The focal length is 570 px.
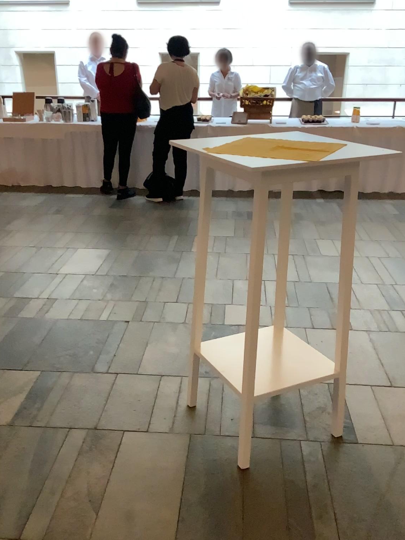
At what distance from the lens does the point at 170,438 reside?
2.36 m

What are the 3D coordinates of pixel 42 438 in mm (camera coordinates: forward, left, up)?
(2339, 667, -703)

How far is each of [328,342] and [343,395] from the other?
75 cm

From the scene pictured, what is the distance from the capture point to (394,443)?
233 centimetres

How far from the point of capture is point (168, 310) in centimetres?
355

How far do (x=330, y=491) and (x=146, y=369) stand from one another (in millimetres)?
1140

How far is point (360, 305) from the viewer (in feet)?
11.8

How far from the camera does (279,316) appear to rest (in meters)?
2.45

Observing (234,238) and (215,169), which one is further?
(234,238)

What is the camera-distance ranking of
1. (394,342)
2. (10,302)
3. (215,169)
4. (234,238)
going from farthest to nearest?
1. (234,238)
2. (10,302)
3. (394,342)
4. (215,169)

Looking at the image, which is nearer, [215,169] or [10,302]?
[215,169]

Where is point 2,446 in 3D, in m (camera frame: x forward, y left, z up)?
(2.28, 0.81, -0.72)

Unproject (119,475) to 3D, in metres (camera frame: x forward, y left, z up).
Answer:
(2.14, 0.31, -0.79)

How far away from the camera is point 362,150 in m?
2.05

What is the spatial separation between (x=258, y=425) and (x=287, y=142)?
1.19 metres

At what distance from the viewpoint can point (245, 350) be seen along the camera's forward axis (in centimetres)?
203

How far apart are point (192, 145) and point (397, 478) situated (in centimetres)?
148

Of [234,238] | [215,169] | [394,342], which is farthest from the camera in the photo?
[234,238]

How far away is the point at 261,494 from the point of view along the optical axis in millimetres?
2050

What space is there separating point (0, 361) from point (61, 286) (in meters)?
1.03

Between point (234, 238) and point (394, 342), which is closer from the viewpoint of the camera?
point (394, 342)

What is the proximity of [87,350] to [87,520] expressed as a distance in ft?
4.03

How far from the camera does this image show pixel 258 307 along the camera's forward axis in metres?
2.16
